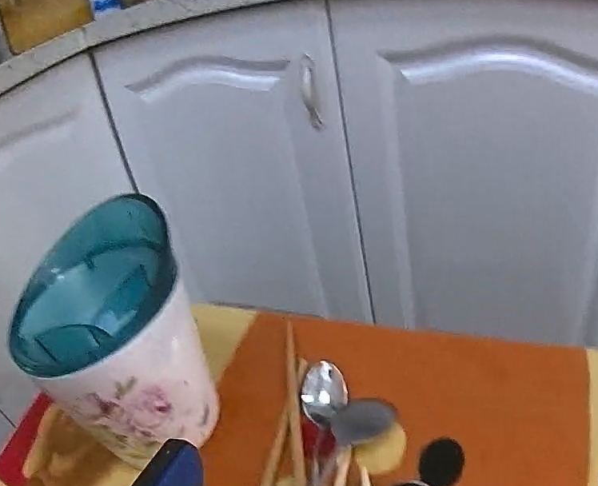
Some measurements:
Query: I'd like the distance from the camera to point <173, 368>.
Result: 27.0 cm
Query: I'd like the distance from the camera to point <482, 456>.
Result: 25.5 cm
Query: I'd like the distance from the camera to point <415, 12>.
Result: 54.1 cm
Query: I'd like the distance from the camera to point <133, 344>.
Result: 24.1 cm
